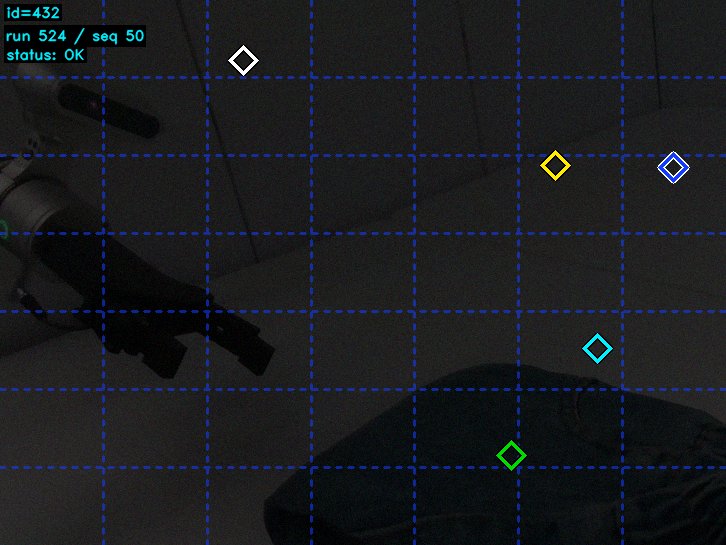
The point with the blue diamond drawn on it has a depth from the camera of 883 mm.
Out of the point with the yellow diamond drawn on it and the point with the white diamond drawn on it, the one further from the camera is the point with the yellow diamond drawn on it.
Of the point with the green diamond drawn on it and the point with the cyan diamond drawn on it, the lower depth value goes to the point with the green diamond drawn on it.
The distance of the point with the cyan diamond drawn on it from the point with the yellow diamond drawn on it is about 576 mm.
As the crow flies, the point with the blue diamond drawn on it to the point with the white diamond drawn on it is 554 mm.
